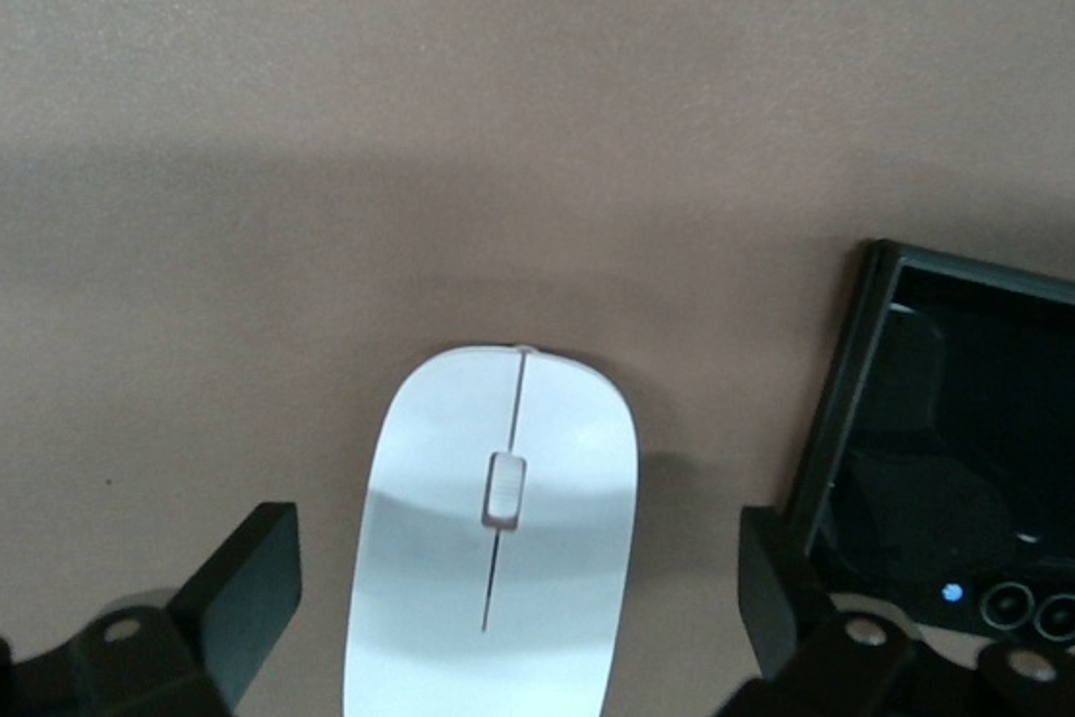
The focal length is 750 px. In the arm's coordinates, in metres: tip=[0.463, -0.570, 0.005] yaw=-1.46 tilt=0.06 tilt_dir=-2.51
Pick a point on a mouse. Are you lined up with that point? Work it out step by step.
Mouse: pixel (503, 482)
Where the gripper would land: (519, 550)
Gap right in the image ≈ -0.002 m
Gap up in the image ≈ 0.021 m
Image right, in the arm's axes = (cos(yaw), sin(yaw)) = (cos(-1.46), sin(-1.46)) = (0.111, -0.994)
Image up, in the arm's axes = (-sin(yaw), cos(yaw)) = (0.994, 0.111)
Move = gap right × image right + gap up × image up = -0.002 × (0.111, -0.994) + 0.021 × (0.994, 0.111) = (0.021, 0.004) m
Target = tip + move = (0.463, -0.570) + (0.021, 0.004) = (0.484, -0.566) m
Distance to move = √(0.021² + 0.004²) = 0.021 m
Lined up (within 0.02 m)? 0.021 ≥ 0.02, so no
